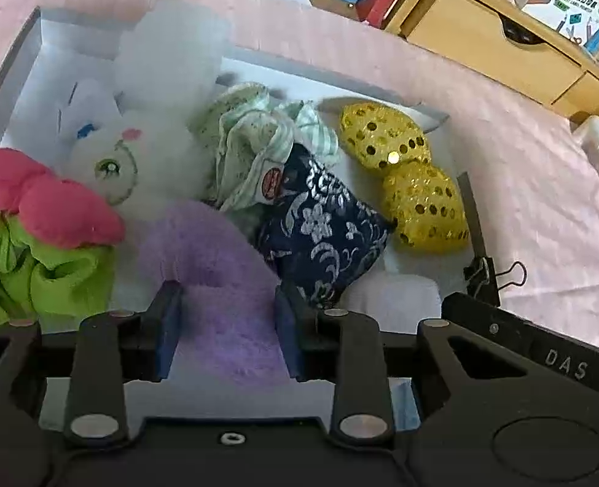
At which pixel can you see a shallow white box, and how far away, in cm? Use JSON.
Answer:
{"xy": [14, 54], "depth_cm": 19.7}

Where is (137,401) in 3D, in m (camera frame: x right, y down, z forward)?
(-0.070, 0.073, 0.189)

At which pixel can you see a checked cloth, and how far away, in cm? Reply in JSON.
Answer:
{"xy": [254, 140], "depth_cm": 20.5}

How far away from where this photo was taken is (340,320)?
0.10 metres

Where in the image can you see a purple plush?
[211,263]

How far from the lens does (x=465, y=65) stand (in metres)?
0.42

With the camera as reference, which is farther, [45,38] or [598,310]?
[598,310]

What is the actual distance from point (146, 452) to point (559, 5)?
50.7 cm

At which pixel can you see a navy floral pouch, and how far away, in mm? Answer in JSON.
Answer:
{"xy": [321, 232], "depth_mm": 214}

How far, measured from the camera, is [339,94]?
0.30 m

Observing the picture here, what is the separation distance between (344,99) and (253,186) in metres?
0.13

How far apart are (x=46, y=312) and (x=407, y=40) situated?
389 millimetres

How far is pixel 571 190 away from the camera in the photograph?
0.43 m

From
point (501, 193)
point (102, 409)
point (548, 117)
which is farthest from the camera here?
point (548, 117)

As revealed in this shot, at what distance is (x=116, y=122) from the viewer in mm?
197

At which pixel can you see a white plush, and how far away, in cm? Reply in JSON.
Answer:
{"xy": [143, 158], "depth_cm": 19.7}

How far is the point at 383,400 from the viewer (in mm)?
72

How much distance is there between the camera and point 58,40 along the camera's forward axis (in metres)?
0.23

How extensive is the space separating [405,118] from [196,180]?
155 millimetres

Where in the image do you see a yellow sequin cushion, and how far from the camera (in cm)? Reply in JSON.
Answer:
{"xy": [407, 177], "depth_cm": 26.5}

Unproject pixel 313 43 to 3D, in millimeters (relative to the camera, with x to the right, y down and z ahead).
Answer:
(14, -159, 345)

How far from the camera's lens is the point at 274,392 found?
21.8 cm

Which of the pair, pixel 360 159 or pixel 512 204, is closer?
pixel 360 159
